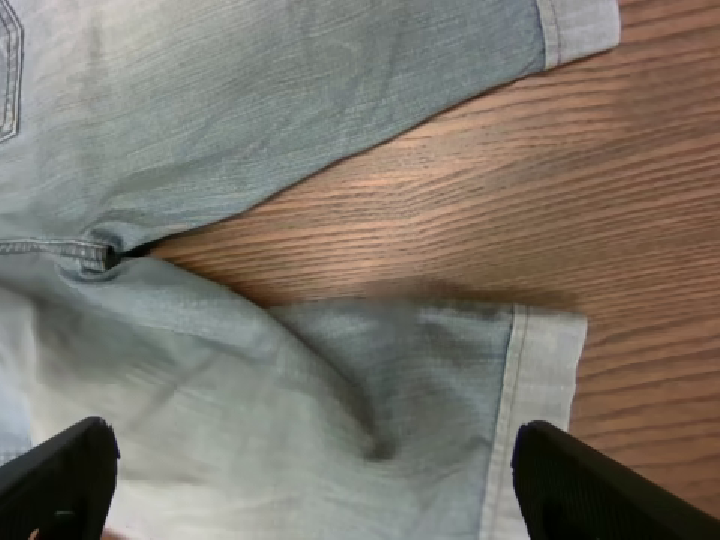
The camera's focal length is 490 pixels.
(1) Should the hand be moved left or right to match up with the denim at (66, 129)?
Solution: Left
(2) In the wrist camera image, does the gripper need to move up or down to point straight at the denim at (66, 129)?
Solution: Up
(3) If the end effector travels 10 cm straight along where it's pointed, does it stop short of the denim at (66, 129)? Write 1 for yes and 0 for no.
Solution: 1
